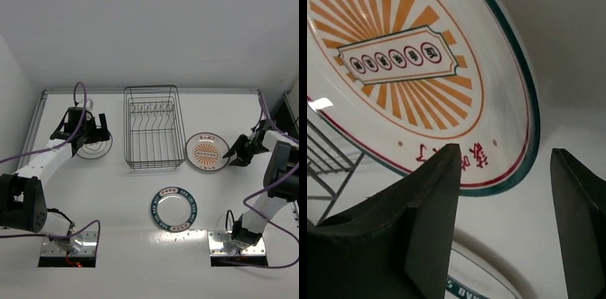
Query: In the left-right direction, how far is the orange-centred plate at (385,37) from the fingers in millimetres?
Result: 61 mm to the left
Query: How far ahead of the fingertips, in the direction they point, is the orange-centred plate at (385,37) in millimetres?
Result: 67 mm
